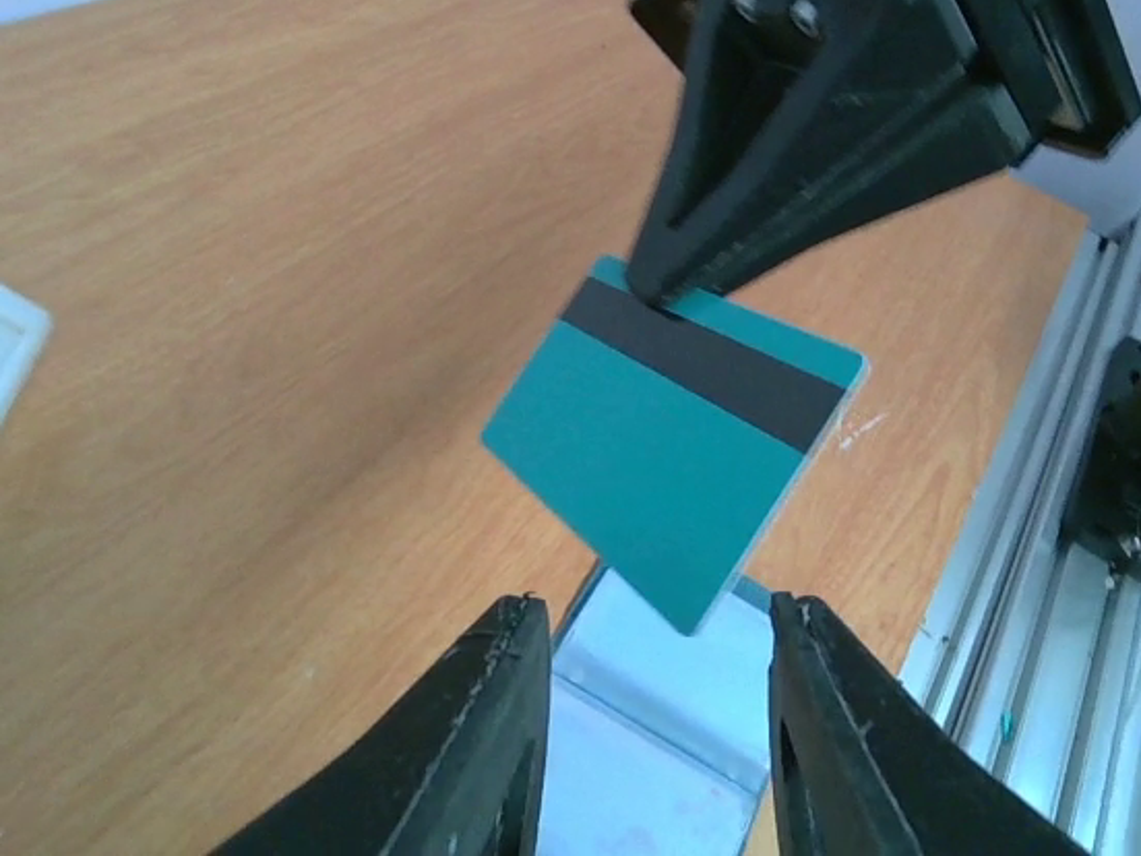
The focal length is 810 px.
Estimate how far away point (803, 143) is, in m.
0.15
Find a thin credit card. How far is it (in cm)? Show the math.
Position in the image: (668, 426)
Opposite edges: (585, 540), (741, 306)
Apparent span = √((741 − 585)² + (540 − 306)²) = 281 px
Real span ≈ 5.3 cm
Distance from the camera = focal length × real span / apparent span = 810 × 5.3 / 281 = 15.3 cm
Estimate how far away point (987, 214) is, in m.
0.65
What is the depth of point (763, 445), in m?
0.14
